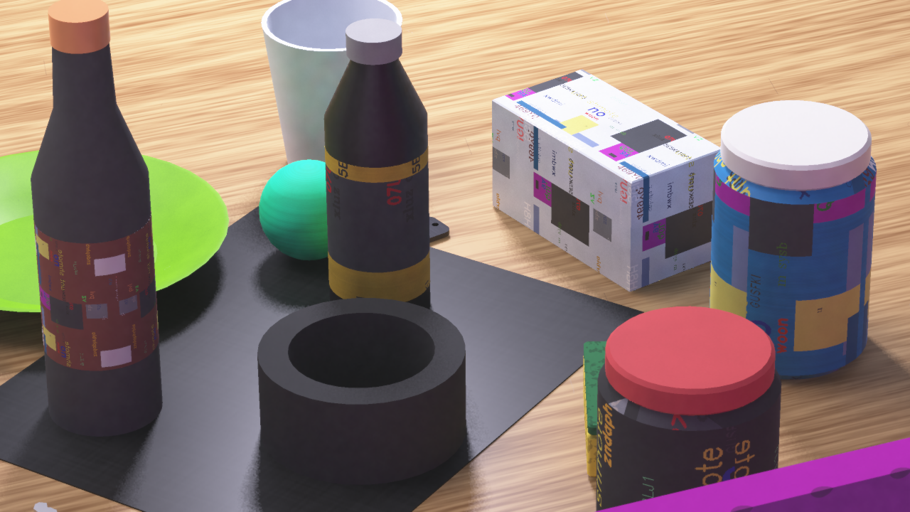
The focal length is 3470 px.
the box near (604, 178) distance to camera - 1.92 m.
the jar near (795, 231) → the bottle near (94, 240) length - 0.36 m.
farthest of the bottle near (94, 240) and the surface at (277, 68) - The surface at (277, 68).
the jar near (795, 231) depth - 1.80 m.
